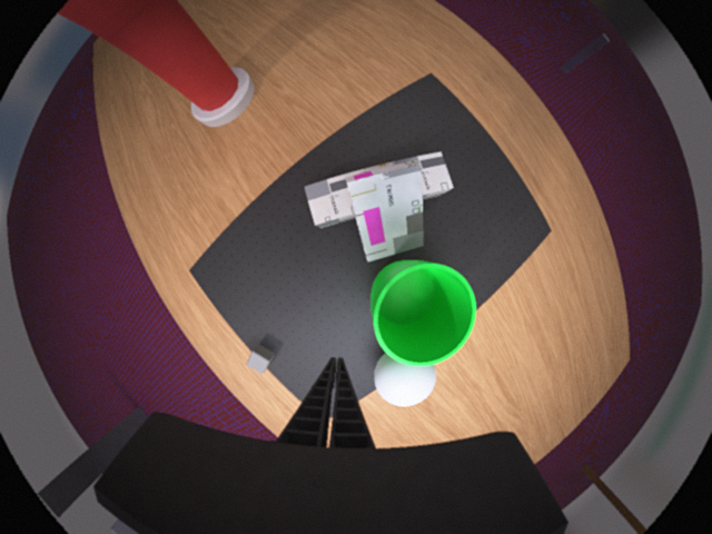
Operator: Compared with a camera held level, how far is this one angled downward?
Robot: 85 degrees
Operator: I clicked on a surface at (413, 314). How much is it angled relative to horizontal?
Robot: 1 degree
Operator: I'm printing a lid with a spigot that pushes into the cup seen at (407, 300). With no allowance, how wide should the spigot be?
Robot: 75 mm
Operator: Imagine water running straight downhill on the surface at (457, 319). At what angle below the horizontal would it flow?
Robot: 89 degrees
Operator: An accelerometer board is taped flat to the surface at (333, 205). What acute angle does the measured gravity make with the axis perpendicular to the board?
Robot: 0 degrees
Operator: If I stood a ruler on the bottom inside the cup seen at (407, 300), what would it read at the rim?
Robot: 87 mm
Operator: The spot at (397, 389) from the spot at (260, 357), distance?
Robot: 153 mm
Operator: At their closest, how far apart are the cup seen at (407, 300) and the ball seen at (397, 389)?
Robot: 12 mm
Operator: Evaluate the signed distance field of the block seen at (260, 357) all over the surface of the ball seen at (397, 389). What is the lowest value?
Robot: 118 mm
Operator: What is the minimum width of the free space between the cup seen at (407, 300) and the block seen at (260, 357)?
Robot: 131 mm
